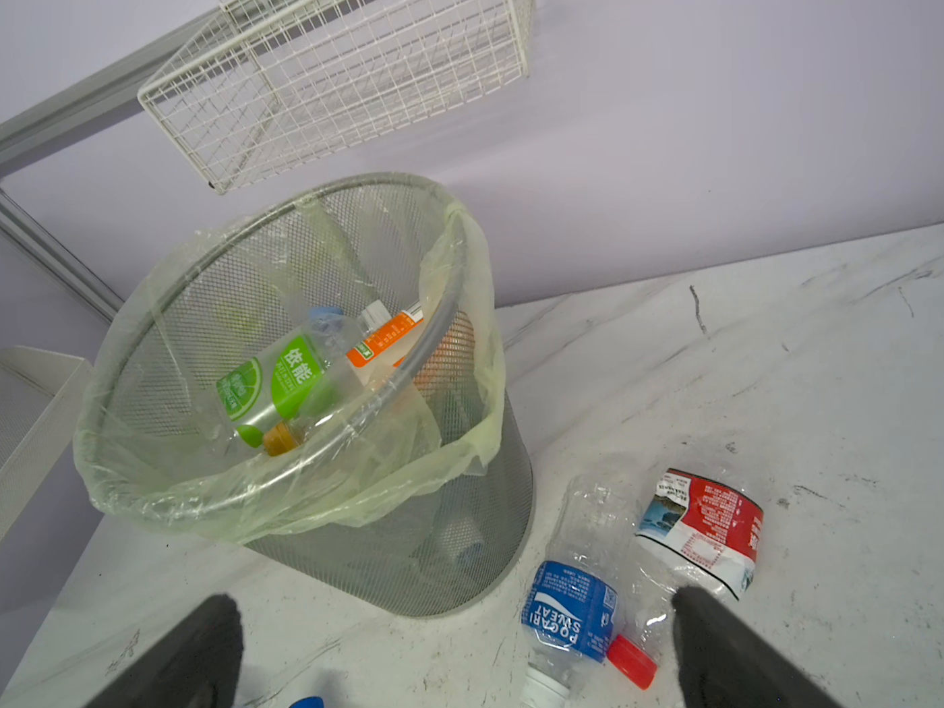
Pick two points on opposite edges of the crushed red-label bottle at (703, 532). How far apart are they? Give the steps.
Physical span ≈ 6.2 cm
Edge pixels: (686, 561), (732, 488)
Apparent span = √((732 - 686)² + (561 - 488)²) = 86 px
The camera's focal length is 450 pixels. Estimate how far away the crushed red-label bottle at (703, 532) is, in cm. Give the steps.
Distance from the camera = focal length · physical span / apparent span = 450 · 6.2 / 86 = 32.4 cm
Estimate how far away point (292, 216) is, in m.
0.381
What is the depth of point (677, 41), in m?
0.405
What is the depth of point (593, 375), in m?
0.510
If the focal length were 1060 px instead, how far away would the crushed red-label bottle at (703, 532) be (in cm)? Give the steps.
Distance from the camera = focal length · physical span / apparent span = 1060 · 6.2 / 86 = 76.4 cm
